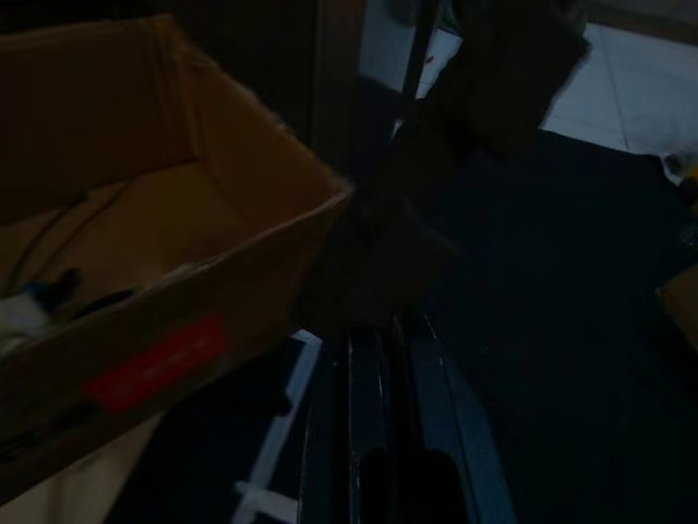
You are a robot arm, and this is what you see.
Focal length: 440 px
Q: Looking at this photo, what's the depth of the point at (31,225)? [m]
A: 0.47 metres
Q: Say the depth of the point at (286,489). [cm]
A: 62 centimetres
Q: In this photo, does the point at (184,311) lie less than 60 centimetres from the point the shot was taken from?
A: yes
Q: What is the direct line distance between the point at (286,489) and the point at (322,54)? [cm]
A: 57 centimetres
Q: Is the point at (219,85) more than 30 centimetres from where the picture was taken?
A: yes
